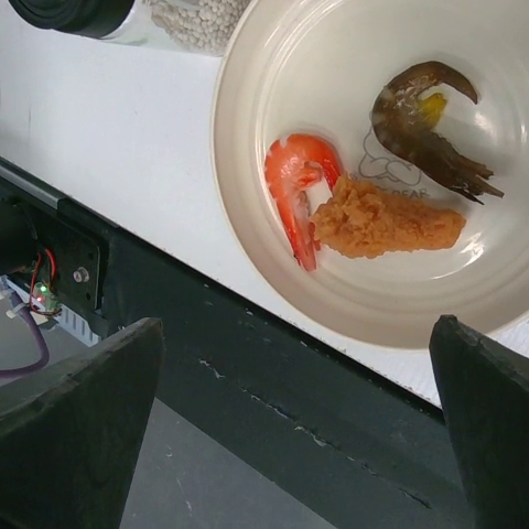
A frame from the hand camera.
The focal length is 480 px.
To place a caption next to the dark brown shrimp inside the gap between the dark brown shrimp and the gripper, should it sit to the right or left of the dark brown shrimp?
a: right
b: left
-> b
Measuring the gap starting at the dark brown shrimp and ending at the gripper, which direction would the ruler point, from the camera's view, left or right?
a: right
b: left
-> b
